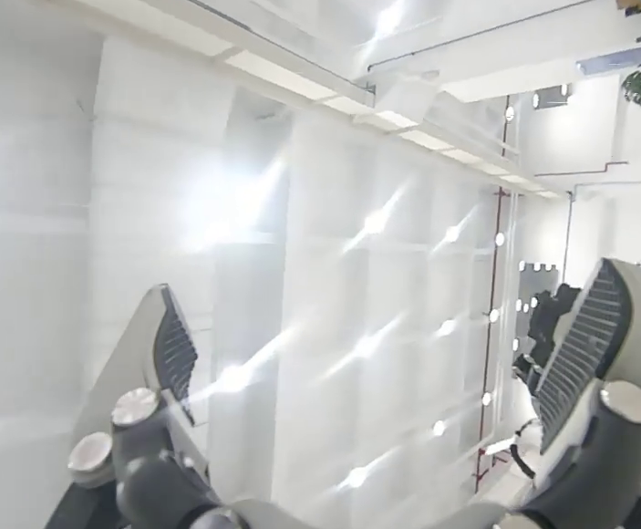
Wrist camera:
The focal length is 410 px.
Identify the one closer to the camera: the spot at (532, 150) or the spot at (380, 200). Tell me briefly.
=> Looks like the spot at (380, 200).
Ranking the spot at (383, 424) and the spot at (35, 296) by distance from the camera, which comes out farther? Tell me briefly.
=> The more distant is the spot at (383, 424).
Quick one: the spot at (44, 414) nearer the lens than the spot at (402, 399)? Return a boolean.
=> True
